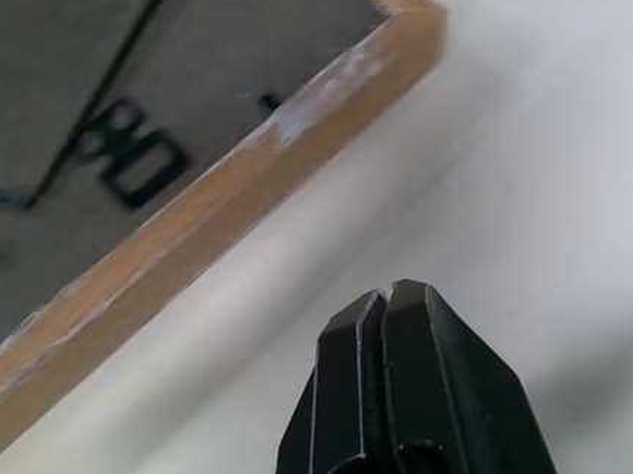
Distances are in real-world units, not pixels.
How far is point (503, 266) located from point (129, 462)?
10.1 cm

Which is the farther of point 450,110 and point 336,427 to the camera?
point 450,110

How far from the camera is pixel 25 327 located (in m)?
0.127

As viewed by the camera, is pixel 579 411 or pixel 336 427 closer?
pixel 336 427

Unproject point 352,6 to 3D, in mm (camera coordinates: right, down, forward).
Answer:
(9, -58, 148)

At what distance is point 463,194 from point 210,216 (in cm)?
6.7

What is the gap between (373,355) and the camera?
75 mm

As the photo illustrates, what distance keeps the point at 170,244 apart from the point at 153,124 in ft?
0.098

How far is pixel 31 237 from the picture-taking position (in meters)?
0.133

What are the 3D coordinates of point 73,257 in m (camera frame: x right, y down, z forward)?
(-0.053, 0.005, 0.130)

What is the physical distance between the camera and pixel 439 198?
0.155 meters

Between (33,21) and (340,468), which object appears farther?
(33,21)

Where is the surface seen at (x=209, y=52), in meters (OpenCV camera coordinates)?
(-0.026, -0.044, 0.144)

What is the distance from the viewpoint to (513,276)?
14.5 centimetres

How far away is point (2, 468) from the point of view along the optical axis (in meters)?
0.127

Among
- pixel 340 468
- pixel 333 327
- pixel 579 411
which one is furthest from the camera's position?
pixel 579 411

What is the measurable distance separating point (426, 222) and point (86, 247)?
0.271 ft

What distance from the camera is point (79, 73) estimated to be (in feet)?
0.477

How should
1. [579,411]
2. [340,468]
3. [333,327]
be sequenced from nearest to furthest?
[340,468], [333,327], [579,411]

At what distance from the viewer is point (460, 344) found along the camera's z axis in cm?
7.2

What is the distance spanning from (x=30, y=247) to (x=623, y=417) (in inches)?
5.50

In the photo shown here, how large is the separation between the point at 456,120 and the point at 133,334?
0.102 m

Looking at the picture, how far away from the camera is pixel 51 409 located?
0.135m
